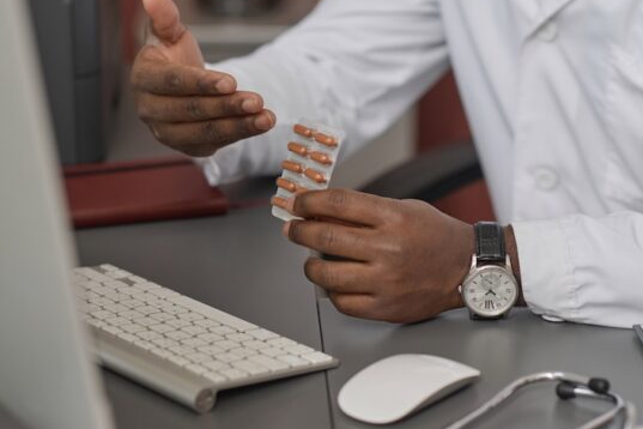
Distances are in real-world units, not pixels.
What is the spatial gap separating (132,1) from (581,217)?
78.4 inches

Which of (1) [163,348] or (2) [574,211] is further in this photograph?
(2) [574,211]

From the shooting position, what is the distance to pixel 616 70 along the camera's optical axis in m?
1.29

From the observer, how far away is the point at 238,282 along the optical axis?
1086 mm

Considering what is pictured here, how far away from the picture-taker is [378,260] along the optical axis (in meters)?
0.97

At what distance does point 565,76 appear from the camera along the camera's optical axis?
1352 millimetres

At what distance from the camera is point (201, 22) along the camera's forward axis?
221 cm

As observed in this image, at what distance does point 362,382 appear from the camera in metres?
0.84

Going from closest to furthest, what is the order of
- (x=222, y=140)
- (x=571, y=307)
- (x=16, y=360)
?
(x=16, y=360) < (x=571, y=307) < (x=222, y=140)

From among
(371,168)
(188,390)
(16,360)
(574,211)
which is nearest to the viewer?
(16,360)

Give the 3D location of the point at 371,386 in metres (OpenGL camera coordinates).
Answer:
(0.04, -0.13, -0.83)

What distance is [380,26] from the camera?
1.58 m

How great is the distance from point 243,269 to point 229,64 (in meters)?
0.39

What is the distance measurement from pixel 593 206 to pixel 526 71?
0.20 metres

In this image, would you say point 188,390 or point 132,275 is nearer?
point 188,390

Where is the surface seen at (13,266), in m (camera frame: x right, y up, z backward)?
(-0.15, -0.03, -0.51)

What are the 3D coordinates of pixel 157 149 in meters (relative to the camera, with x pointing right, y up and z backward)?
(-0.25, 0.10, -1.62)

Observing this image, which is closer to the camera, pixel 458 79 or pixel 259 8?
pixel 458 79

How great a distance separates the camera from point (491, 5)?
1477 millimetres

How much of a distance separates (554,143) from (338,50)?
36cm

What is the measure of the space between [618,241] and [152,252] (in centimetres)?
49

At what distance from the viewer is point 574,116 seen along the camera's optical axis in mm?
1356

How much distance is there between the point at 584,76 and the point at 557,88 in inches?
1.6
